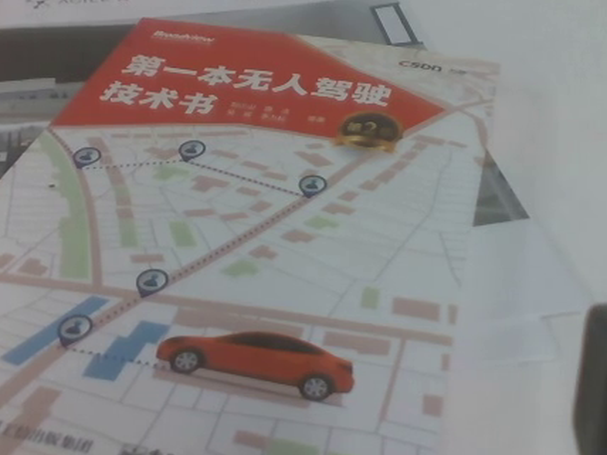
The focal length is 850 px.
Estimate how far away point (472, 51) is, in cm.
42.7
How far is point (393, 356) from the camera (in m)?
0.262
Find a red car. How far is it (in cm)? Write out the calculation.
Position in the image: (275, 357)
Opposite edges: (166, 340), (354, 379)
Size in the image = sqrt((354 - 166)^2 + (379 - 340)^2) = 192 px
Real size ≈ 5.9 cm
Distance = focal length * real size / size in the image = 850 * 5.9 / 192 = 26.1 cm
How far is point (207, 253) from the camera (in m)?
0.295
